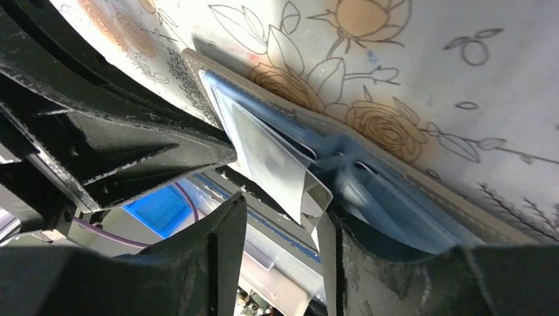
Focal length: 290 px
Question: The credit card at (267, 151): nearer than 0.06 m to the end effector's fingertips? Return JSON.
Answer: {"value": true}

